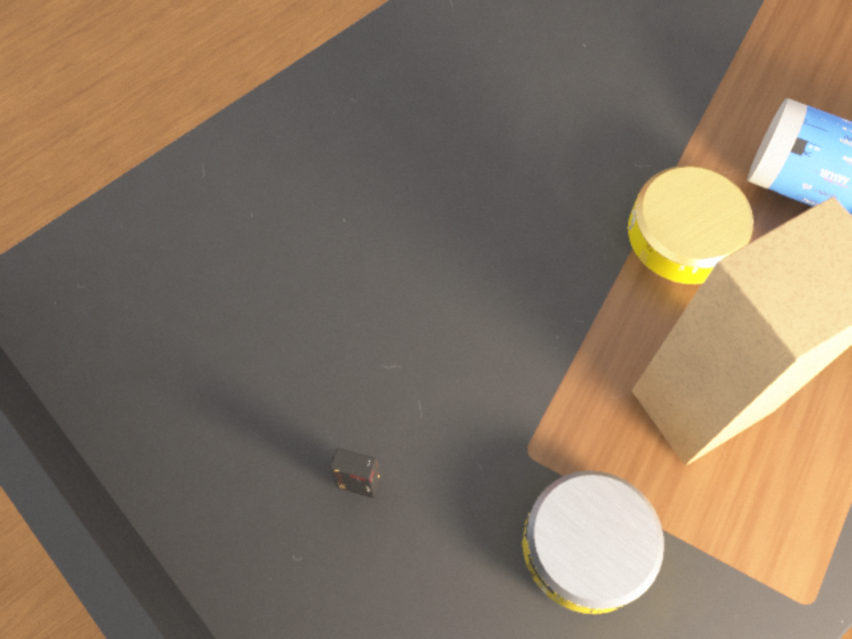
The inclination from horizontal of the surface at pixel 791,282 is 0°.
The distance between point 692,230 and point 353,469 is 297 mm.
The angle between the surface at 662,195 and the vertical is 90°.
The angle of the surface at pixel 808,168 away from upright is 36°.
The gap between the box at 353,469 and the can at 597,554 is 101 mm.
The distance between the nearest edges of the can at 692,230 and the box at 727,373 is 44 mm.
